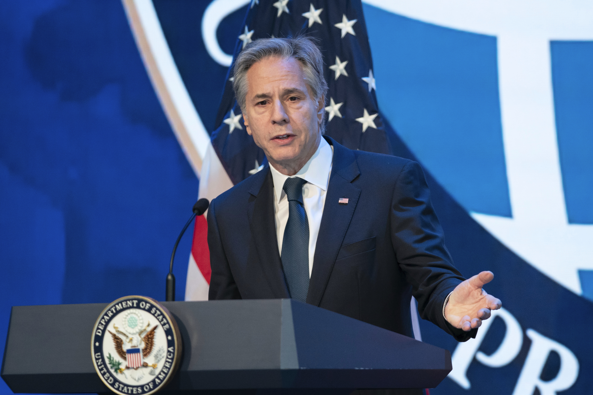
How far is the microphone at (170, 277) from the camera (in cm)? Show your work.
Edge pixels: (202, 198), (165, 300)
True span across the line of sight ≈ 19.8 cm
Span in the image = √((202 - 165)² + (300 - 198)²) = 109 px
Focal length ≈ 3290 px
Distance = focal length × true span / span in the image = 3290 × 19.8 / 109 = 597.6 cm
